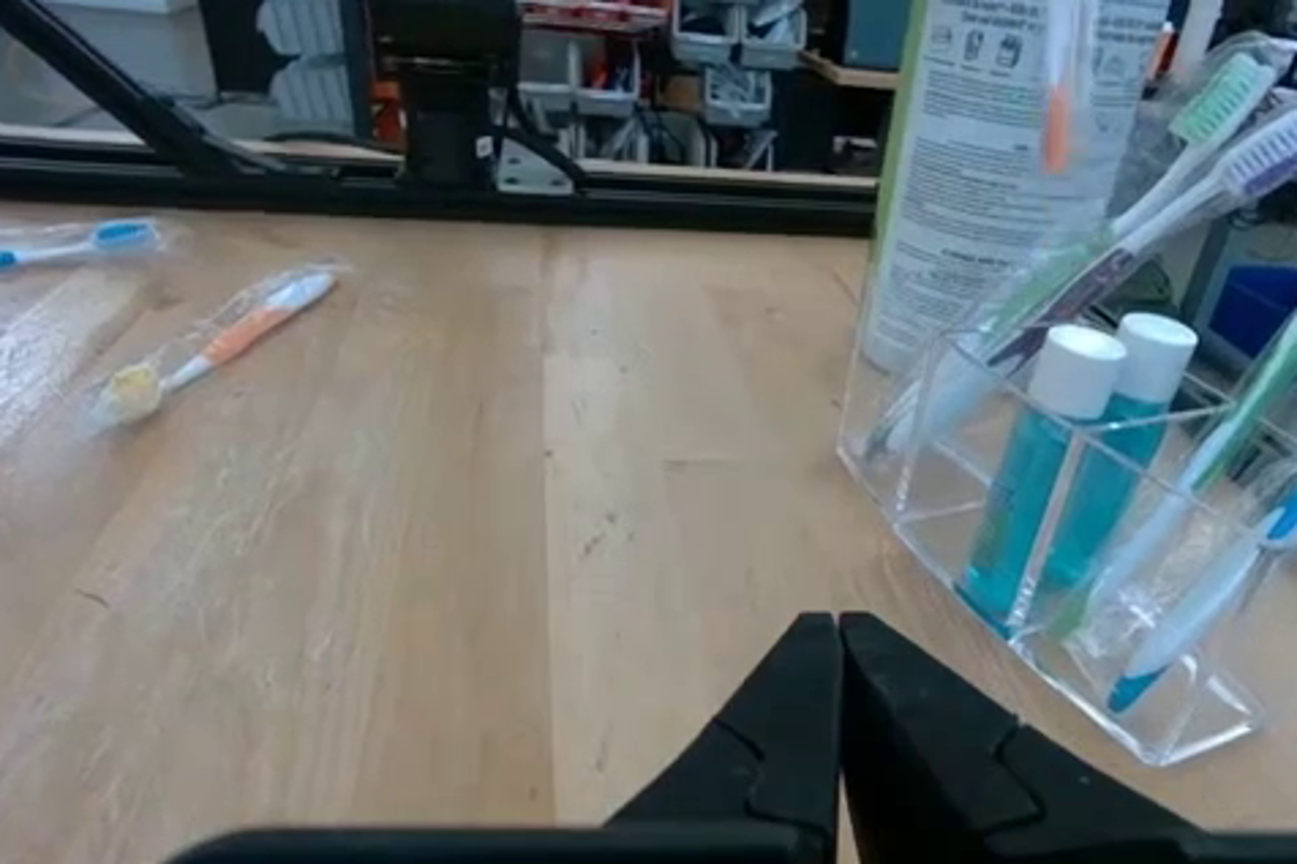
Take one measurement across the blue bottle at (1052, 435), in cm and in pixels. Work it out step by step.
Physical size ≈ 9.4 cm
Edge pixels: (985, 619), (1091, 330)
Size in the image = √((1091 − 985)² + (619 − 330)²) = 308 px
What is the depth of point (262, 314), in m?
0.419
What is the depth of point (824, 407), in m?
0.414
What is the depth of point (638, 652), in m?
0.266
